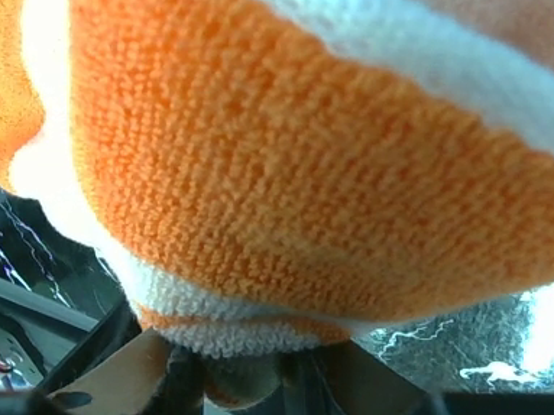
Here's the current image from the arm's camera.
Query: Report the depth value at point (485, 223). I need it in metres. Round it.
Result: about 0.07 metres
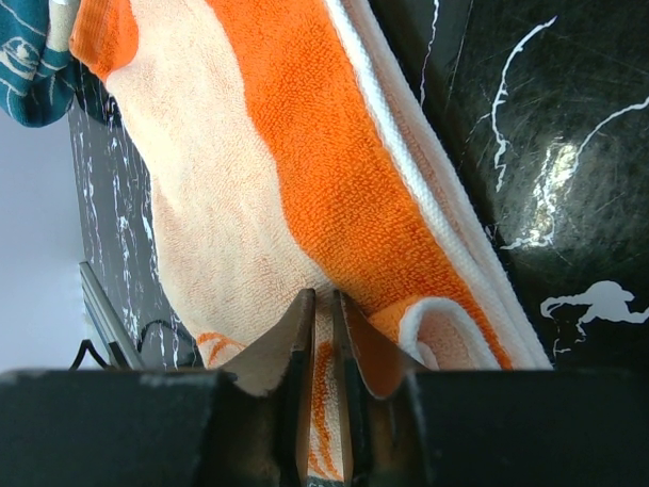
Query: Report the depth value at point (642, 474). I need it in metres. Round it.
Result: about 0.03 metres
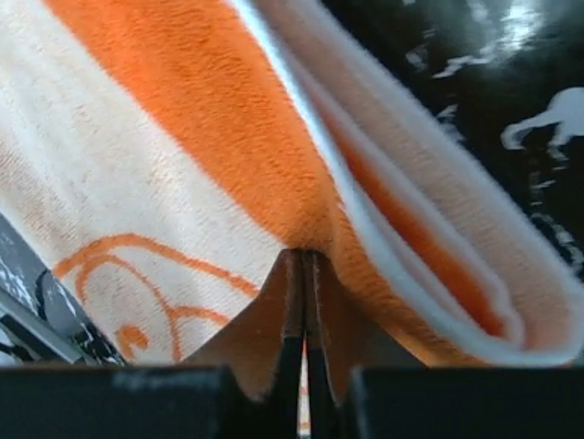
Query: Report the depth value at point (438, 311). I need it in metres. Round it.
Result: about 0.12 metres
